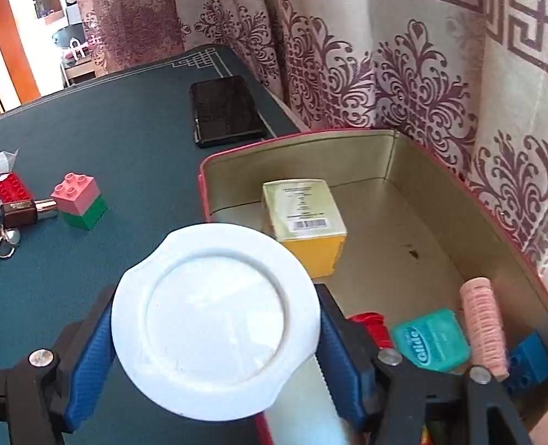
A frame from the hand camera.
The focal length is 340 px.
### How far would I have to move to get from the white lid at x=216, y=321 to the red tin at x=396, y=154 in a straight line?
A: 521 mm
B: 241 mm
B

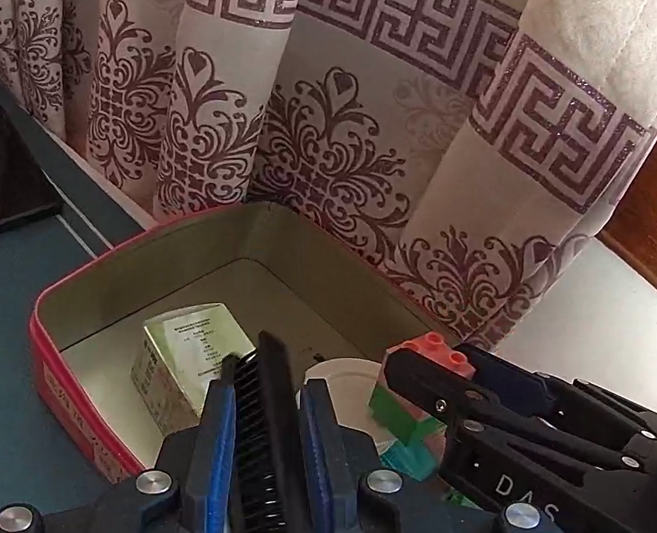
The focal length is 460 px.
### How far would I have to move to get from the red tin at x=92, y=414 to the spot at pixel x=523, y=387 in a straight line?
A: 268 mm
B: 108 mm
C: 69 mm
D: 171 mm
D

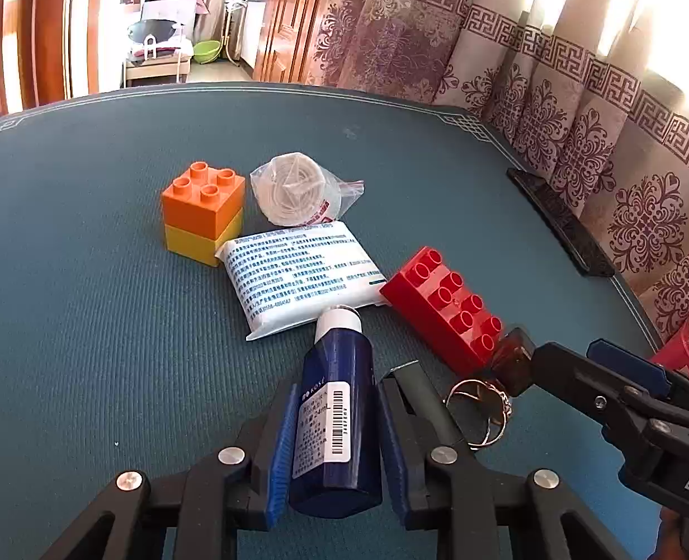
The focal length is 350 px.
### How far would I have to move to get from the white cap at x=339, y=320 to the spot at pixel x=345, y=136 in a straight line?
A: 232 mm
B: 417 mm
A

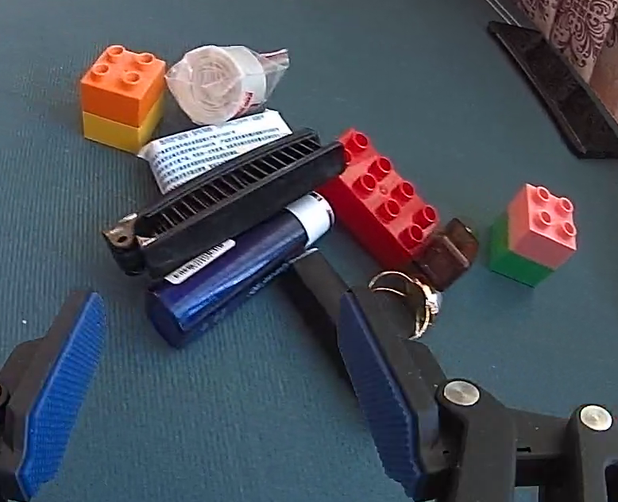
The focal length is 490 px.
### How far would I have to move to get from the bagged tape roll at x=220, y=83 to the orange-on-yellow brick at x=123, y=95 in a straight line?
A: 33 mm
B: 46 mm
B

